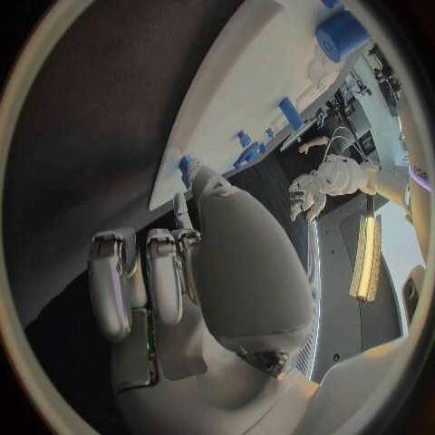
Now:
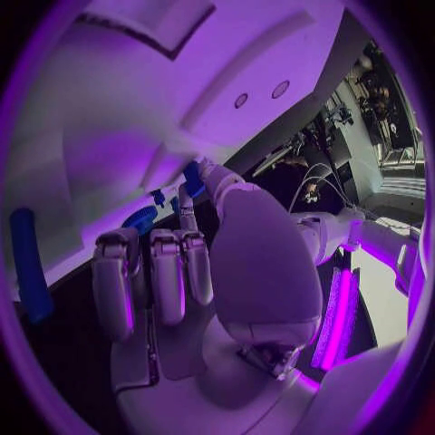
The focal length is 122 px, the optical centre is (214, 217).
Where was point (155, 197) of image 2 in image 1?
[269, 132]
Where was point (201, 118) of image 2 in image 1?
[303, 99]
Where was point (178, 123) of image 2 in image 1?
[296, 99]
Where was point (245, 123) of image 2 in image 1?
[307, 101]
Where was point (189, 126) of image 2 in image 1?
[299, 101]
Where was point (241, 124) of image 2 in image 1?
[306, 102]
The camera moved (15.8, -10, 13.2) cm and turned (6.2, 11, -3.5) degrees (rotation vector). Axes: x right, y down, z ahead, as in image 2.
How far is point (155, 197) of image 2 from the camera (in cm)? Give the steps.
Same point in image 1: (269, 132)
Lens distortion: too large to triangulate
Depth by eye ≈ 14.0 cm
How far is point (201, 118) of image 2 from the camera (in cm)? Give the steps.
Same point in image 1: (303, 99)
Lens distortion: too large to triangulate
Depth by eye ≈ 7.5 cm
